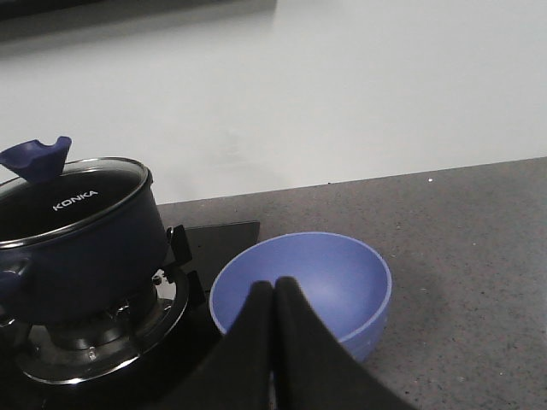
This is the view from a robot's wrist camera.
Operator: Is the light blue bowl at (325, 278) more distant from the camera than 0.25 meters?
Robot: Yep
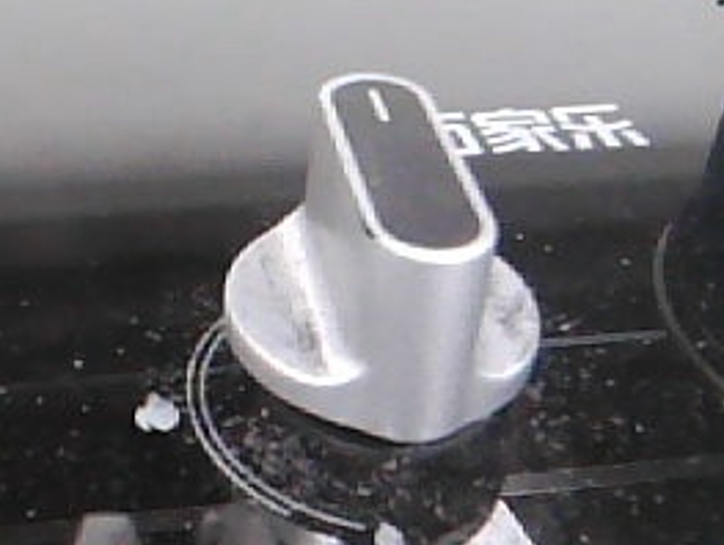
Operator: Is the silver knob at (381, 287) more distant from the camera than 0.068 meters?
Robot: Yep
